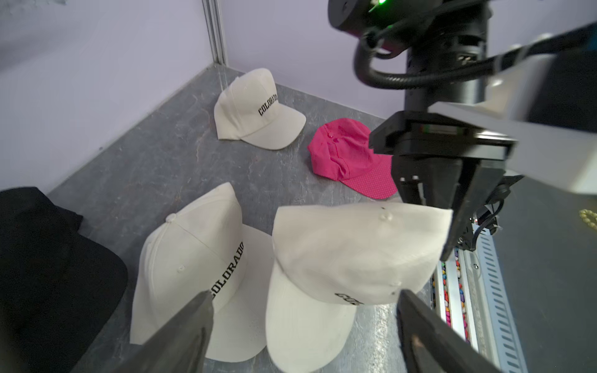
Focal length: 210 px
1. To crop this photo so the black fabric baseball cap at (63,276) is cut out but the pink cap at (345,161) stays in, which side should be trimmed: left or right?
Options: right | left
left
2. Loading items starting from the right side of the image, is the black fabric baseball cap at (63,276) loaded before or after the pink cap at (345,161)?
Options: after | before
after
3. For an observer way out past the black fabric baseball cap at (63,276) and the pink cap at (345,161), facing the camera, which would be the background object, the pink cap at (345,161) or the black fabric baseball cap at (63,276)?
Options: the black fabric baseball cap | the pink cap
the black fabric baseball cap
